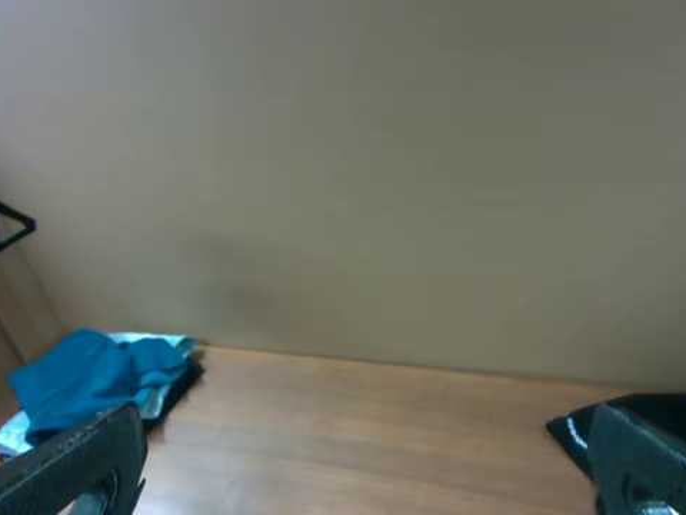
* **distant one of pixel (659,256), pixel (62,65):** pixel (62,65)
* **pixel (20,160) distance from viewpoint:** 910 mm
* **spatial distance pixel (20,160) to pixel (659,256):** 1098 mm
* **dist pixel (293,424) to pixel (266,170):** 423 mm
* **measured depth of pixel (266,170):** 733 mm
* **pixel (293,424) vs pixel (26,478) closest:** pixel (26,478)
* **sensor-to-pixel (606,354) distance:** 715 mm
